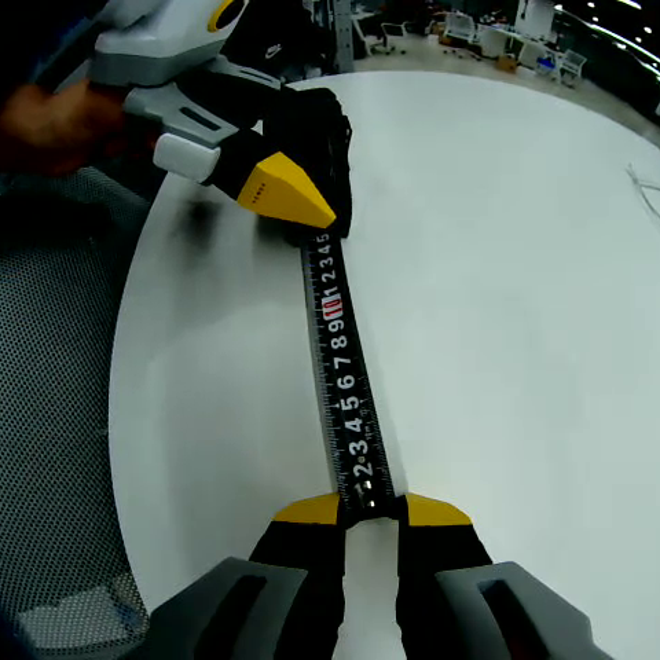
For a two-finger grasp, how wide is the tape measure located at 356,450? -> 2.3 centimeters
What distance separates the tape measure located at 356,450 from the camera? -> 11.3 centimeters
